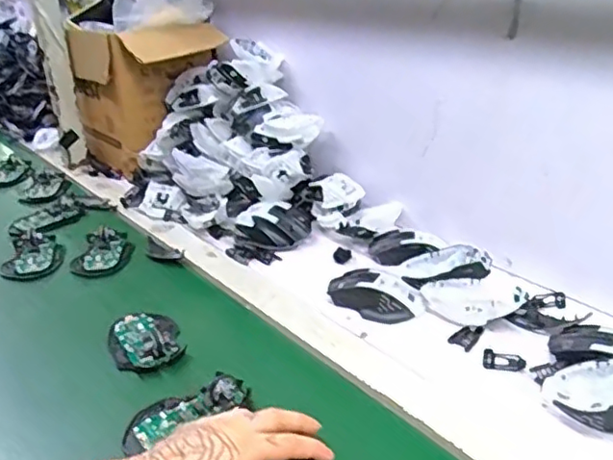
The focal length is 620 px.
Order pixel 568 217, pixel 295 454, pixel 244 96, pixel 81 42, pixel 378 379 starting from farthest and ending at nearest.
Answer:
pixel 81 42 → pixel 244 96 → pixel 568 217 → pixel 378 379 → pixel 295 454

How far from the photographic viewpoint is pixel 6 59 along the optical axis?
1723mm

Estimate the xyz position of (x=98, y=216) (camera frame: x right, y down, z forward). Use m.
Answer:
(-0.335, -0.023, 1.018)

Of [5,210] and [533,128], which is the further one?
[5,210]

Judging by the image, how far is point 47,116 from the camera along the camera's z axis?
59.25 inches

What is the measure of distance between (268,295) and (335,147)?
13.72 inches

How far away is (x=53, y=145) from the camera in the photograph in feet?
4.318

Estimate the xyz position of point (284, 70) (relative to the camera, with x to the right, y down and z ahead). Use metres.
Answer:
(-0.037, -0.271, 1.058)

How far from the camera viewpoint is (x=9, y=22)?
2.092 meters

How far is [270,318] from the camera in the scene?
72.5 centimetres

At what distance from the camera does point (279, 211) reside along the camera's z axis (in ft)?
2.961

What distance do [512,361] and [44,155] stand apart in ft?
3.469

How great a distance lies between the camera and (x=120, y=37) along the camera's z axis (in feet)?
3.340

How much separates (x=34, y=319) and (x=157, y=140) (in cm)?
43.7

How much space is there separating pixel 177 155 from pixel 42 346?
1.323 feet

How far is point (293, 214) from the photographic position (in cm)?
90.4

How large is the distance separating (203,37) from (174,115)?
0.468ft

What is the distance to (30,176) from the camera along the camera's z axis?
1167 mm

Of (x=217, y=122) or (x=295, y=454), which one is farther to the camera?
(x=217, y=122)

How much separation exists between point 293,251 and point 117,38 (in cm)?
46.9

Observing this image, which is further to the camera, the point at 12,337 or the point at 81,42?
the point at 81,42

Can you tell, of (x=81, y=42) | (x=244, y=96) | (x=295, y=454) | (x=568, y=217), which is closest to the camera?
(x=295, y=454)

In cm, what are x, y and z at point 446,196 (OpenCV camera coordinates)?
(19.3, -4.6, 84.9)
